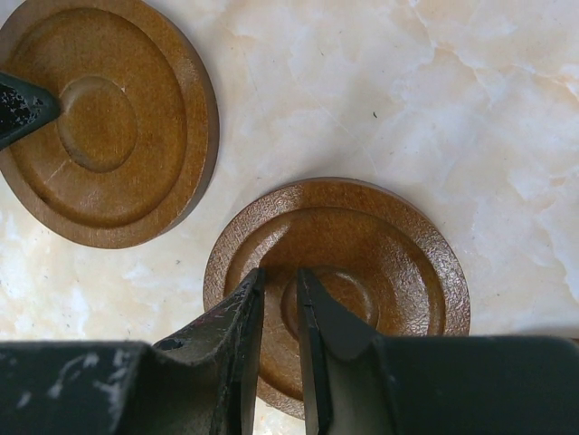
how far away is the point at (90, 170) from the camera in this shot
It's roughly 6.3in from the lens.
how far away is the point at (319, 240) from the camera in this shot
It's roughly 5.6in from the lens.
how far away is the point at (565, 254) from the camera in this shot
It's roughly 5.2in from the lens.
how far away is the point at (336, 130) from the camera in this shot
It's roughly 5.5in from the lens.
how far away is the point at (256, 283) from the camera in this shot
It's roughly 4.7in from the lens.
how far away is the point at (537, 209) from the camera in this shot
It's roughly 5.2in from the lens.
